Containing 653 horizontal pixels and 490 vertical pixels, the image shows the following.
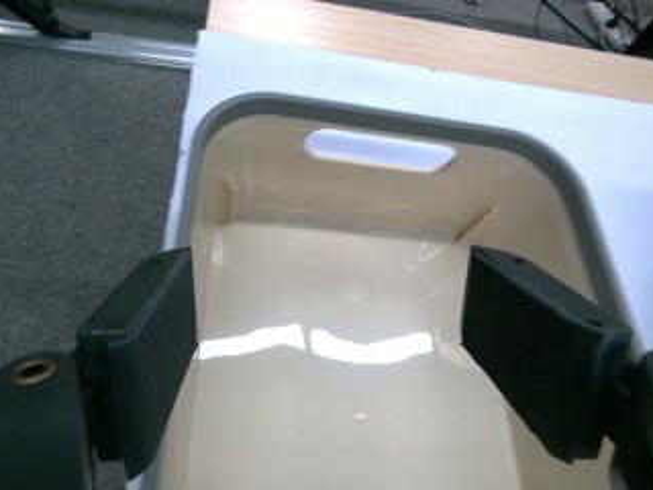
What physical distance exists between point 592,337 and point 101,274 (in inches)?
38.48

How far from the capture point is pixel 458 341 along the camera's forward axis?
0.901 ft

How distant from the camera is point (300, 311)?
0.258 m

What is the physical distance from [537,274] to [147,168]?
1080 mm

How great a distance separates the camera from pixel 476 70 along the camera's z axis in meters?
0.439

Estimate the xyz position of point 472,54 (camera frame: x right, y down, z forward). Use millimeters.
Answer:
(144, -190, 450)

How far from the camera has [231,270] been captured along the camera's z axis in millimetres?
258

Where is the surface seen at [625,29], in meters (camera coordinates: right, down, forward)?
(1.105, -0.799, 1.714)

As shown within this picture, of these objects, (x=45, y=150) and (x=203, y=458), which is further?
(x=45, y=150)

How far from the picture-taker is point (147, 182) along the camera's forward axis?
102.5 cm

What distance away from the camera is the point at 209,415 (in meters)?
0.221

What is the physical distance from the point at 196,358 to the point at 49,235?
0.864 m

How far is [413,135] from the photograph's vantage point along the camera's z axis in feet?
0.775

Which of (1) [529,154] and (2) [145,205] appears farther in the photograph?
(2) [145,205]

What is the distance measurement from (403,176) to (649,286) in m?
0.217

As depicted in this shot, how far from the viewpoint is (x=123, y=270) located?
0.913m

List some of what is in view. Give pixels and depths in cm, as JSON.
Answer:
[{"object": "white counter", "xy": [272, 70], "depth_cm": 34.8}, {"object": "grey carpeted floor", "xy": [17, 235], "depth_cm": 89.3}]

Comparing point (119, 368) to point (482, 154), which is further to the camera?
point (482, 154)
